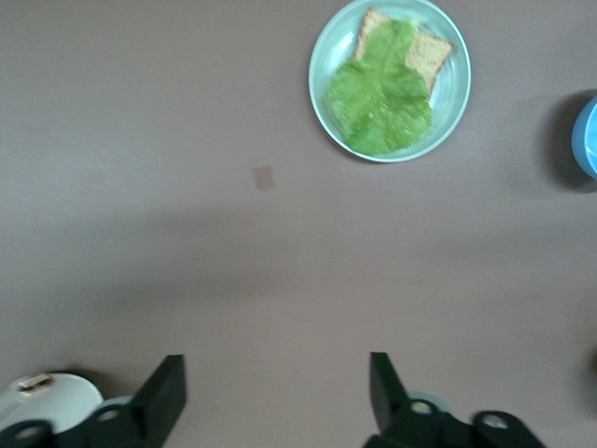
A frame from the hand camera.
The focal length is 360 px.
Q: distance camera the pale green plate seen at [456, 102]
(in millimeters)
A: The pale green plate seen at [456, 102] sits about 456 millimeters away.
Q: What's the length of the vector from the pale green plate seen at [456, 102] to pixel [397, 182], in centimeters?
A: About 12.3 centimeters, straight-line.
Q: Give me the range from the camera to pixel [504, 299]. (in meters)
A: I'd say 0.514 meters.
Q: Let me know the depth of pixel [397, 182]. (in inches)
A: Roughly 19.2 inches.
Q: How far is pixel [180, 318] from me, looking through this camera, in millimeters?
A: I'd say 516 millimeters.
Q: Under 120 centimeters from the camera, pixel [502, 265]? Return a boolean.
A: True
